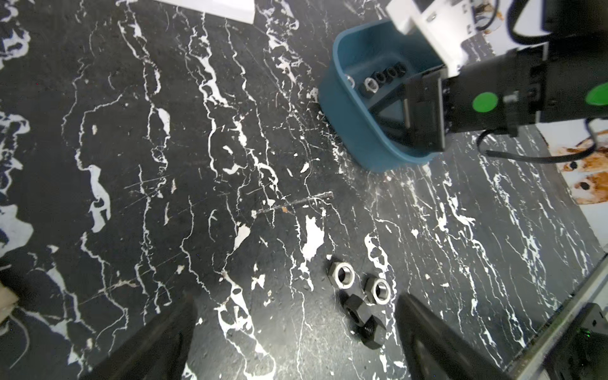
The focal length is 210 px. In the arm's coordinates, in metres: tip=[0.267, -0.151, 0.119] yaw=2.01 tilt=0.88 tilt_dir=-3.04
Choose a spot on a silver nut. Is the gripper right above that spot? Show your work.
Silver nut: at (340, 273)
Going straight down, the gripper lands at: (252, 286)
Gap right in the picture ≈ 0.090 m
Gap up in the picture ≈ 0.008 m
Picture right, in the arm's axes = (cos(yaw), sin(yaw)) = (cos(2.01), sin(2.01)) = (-0.425, 0.905)
Picture up, in the arm's axes = (-sin(yaw), cos(yaw)) = (-0.905, -0.425)
Move = gap right × picture right + gap up × picture up = 0.090 × (-0.425, 0.905) + 0.008 × (-0.905, -0.425) = (-0.045, 0.078) m
Target = tip + move = (0.267, -0.151) + (-0.045, 0.078) = (0.222, -0.073) m
Length of the move = √((-0.045)² + 0.078²) = 0.090 m
Lined up (within 0.02 m)? 0.090 ≥ 0.02, so no
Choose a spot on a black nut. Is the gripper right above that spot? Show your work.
Black nut: at (359, 312)
Going straight down, the gripper lands at: (252, 286)
Gap right in the picture ≈ 0.094 m
Gap up in the picture ≈ -0.022 m
Picture right, in the arm's axes = (cos(yaw), sin(yaw)) = (cos(2.01), sin(2.01)) = (-0.425, 0.905)
Picture up, in the arm's axes = (-sin(yaw), cos(yaw)) = (-0.905, -0.425)
Move = gap right × picture right + gap up × picture up = 0.094 × (-0.425, 0.905) + (-0.022) × (-0.905, -0.425) = (-0.020, 0.094) m
Target = tip + move = (0.267, -0.151) + (-0.020, 0.094) = (0.247, -0.057) m
Length of the move = √((-0.020)² + 0.094²) = 0.096 m
Lined up (within 0.02 m)? 0.096 ≥ 0.02, so no
